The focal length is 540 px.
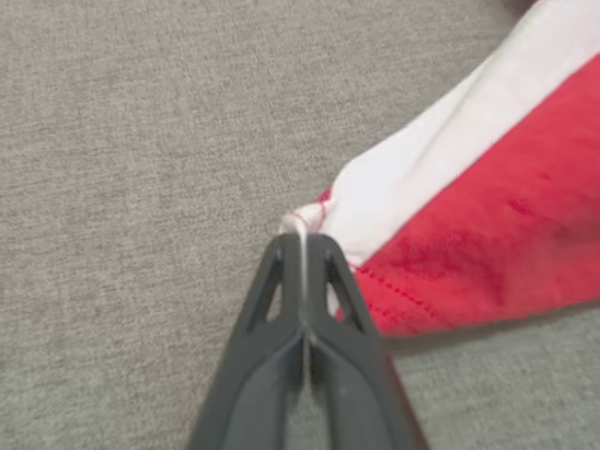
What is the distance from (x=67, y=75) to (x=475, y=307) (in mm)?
141

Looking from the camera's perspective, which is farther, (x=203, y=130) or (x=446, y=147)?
(x=203, y=130)

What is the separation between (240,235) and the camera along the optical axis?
0.143 meters

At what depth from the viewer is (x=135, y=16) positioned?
0.612 feet

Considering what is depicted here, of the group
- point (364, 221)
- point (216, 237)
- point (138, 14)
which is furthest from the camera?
point (138, 14)

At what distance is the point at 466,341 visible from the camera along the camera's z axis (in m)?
0.133

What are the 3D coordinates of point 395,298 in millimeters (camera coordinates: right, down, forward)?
(21, 16, 118)

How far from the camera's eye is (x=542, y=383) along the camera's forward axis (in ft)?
0.423

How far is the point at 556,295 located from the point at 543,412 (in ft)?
0.093

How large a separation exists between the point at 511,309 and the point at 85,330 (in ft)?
0.336

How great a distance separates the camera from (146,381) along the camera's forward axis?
124 millimetres

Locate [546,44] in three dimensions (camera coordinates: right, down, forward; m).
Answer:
(0.062, -0.045, 0.130)

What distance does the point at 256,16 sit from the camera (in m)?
0.187

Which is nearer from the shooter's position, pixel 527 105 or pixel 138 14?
pixel 527 105

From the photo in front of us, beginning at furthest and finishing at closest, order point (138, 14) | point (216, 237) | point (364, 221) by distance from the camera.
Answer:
point (138, 14) > point (216, 237) > point (364, 221)

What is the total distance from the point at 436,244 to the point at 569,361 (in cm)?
5.0

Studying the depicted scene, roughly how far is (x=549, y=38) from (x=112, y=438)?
140mm

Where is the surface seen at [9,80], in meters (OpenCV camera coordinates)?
(-0.091, -0.045, 0.169)

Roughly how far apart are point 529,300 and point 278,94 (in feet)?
0.310

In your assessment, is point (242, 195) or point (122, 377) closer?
point (122, 377)

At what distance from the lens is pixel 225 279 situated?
0.448 feet

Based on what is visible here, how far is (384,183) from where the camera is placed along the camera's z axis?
124 mm

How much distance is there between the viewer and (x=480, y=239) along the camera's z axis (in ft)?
0.386
